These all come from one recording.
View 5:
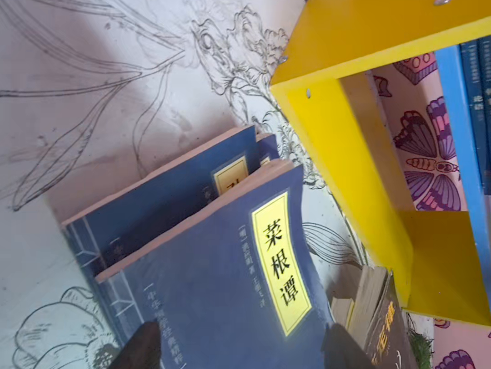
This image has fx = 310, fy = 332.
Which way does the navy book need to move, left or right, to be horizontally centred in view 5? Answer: Left.
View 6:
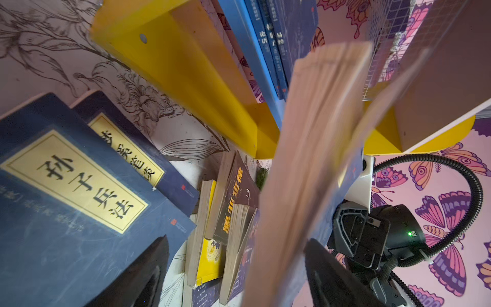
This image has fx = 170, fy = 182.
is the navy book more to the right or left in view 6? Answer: Left.
